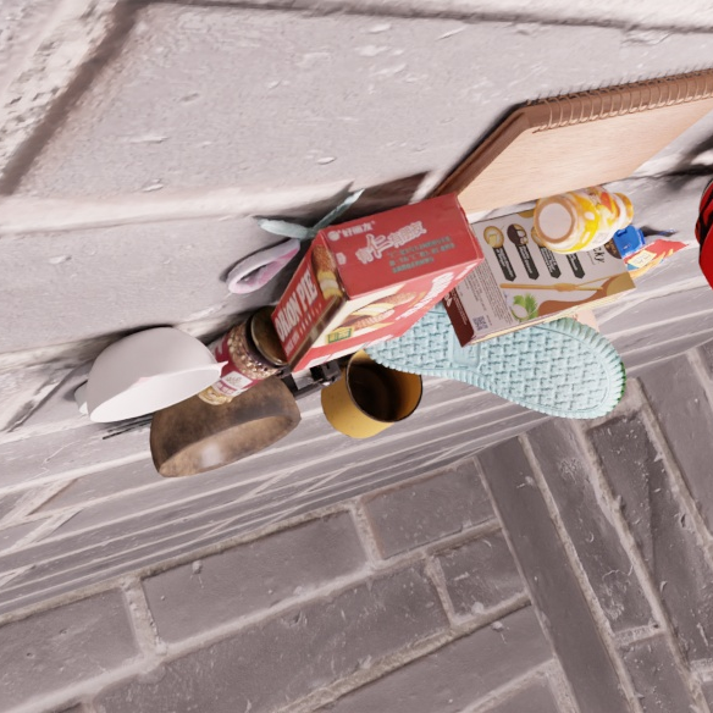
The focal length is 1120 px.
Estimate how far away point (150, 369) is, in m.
0.93
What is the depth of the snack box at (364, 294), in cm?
91.0
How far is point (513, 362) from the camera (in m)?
1.08
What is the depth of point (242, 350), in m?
1.01
